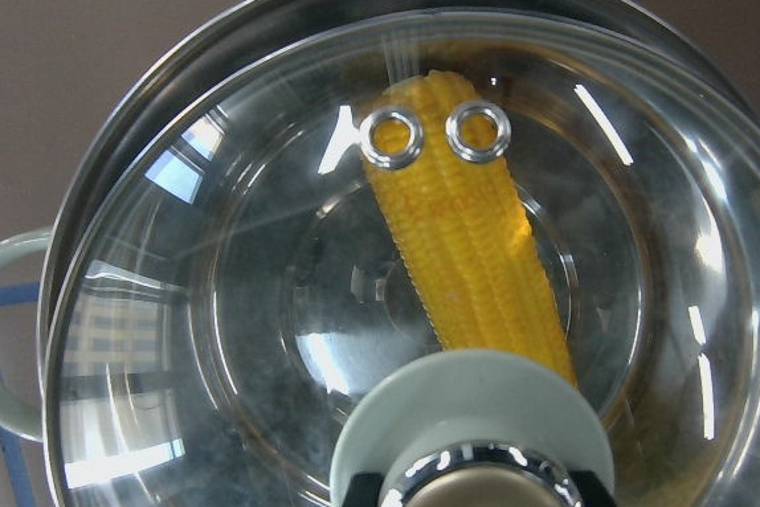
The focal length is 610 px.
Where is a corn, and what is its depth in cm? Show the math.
Position in the image: (454, 213)
Opposite edges: (407, 266), (525, 217)
Apparent size = √((525 − 407)² + (266 − 217)²) = 128 px
Actual size ≈ 4.8 cm
Depth = focal length × actual size ÷ apparent size = 610 × 4.8 ÷ 128 = 22.9 cm
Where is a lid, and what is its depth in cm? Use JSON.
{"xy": [240, 299], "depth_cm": 25.5}
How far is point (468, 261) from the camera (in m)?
0.22
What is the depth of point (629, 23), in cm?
17.7
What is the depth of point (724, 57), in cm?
30.0
